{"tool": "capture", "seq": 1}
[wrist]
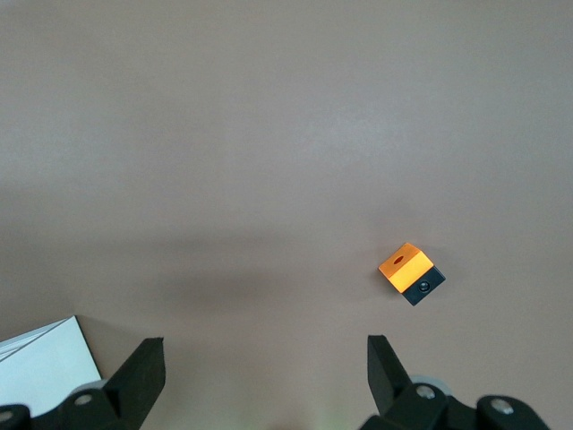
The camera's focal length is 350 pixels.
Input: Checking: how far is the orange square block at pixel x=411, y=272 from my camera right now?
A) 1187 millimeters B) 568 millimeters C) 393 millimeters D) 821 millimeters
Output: B
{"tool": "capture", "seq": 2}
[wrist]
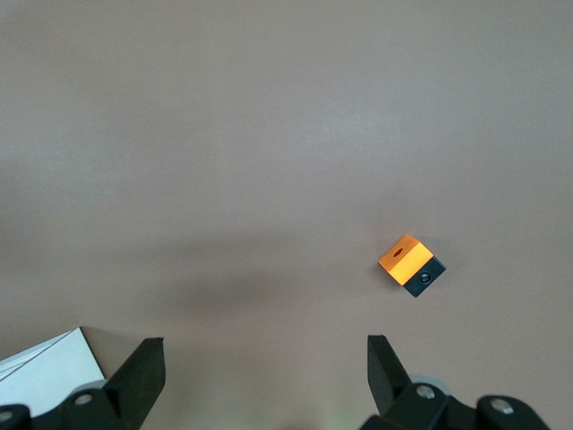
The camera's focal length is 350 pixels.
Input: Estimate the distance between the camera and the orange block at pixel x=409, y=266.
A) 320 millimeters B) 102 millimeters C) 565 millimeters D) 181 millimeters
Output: C
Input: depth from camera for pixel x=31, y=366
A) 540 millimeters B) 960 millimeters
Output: A
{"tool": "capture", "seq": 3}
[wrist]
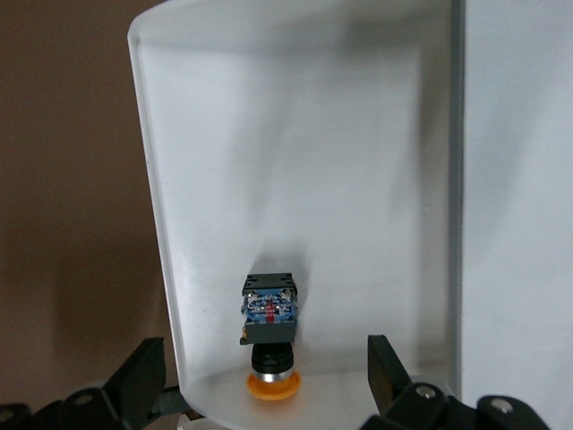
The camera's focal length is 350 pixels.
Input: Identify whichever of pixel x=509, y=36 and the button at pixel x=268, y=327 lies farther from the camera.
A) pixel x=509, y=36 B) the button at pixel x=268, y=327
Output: B
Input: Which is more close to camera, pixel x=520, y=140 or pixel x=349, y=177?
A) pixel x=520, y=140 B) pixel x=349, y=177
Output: A
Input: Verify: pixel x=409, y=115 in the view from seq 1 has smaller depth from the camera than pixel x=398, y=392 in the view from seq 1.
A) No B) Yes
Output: A
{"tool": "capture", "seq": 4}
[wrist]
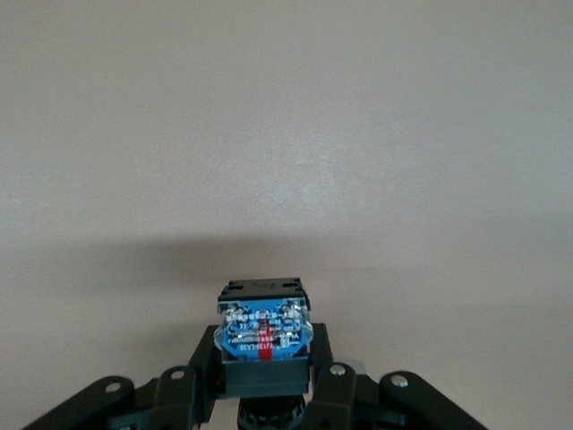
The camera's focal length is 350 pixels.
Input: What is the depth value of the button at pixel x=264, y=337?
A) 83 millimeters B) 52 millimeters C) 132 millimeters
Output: C
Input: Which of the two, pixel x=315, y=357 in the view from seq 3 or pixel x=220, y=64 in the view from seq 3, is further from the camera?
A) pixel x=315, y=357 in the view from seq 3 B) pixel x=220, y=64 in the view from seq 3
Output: A
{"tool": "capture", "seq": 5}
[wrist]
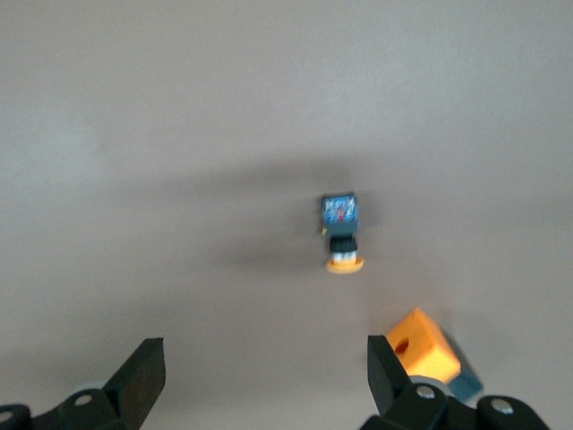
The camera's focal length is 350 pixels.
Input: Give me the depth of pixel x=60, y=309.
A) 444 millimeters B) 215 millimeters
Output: A
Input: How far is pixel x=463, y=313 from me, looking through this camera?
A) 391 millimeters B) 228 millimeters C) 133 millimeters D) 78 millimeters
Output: A
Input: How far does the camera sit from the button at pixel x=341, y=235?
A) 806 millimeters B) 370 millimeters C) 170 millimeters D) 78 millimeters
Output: B
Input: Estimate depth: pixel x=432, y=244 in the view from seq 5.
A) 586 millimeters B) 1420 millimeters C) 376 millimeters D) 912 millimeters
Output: C
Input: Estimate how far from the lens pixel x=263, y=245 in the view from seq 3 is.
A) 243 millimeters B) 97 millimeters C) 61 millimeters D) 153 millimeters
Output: A
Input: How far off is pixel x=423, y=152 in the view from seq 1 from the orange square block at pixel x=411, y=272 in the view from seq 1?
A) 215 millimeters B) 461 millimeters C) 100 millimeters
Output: A
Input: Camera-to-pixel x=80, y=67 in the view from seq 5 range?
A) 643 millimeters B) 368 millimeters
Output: B
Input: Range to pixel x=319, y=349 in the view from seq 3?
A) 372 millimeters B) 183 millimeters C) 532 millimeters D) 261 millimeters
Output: D
